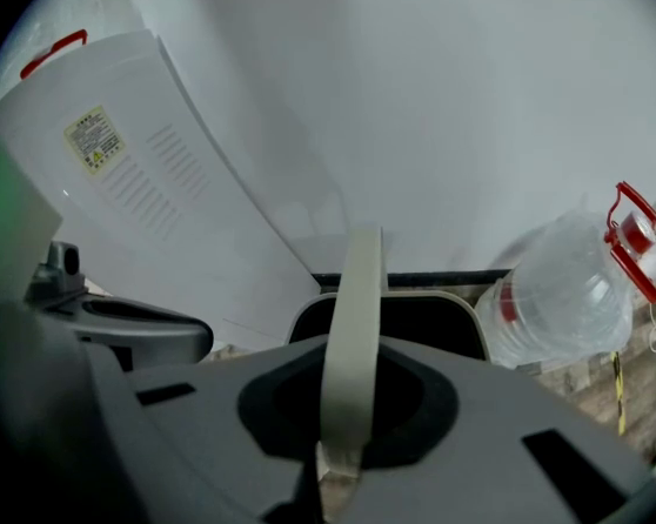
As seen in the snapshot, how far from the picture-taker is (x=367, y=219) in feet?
1.223

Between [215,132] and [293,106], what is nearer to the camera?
[293,106]

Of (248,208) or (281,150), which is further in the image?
(248,208)

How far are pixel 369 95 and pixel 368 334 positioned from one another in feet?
0.877

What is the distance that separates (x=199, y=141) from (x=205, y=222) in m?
0.139

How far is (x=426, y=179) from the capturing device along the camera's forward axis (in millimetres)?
257

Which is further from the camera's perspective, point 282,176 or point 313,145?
point 282,176

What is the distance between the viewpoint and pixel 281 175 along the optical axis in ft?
1.028

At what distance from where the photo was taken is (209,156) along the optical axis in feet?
0.847

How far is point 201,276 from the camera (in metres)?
0.269

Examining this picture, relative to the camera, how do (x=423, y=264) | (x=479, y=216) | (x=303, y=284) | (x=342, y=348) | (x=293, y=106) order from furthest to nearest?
(x=303, y=284) → (x=423, y=264) → (x=479, y=216) → (x=293, y=106) → (x=342, y=348)

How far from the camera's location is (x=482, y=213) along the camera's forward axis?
278 mm

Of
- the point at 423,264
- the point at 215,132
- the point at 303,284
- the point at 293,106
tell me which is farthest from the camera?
the point at 303,284

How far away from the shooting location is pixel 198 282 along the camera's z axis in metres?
0.263

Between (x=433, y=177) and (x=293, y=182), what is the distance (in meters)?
0.258

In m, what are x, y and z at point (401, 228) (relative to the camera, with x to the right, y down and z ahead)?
(0.166, -0.075, 0.375)

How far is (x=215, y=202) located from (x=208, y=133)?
12.8 centimetres

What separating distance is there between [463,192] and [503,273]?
416 mm

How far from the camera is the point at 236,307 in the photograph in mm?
339

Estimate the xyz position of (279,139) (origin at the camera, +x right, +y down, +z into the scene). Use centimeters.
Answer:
(-8.5, -19.7, 24.9)

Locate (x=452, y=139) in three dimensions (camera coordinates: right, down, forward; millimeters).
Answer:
(178, -180, 186)

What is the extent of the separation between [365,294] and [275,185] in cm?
32.1

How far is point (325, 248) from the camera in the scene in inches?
19.77
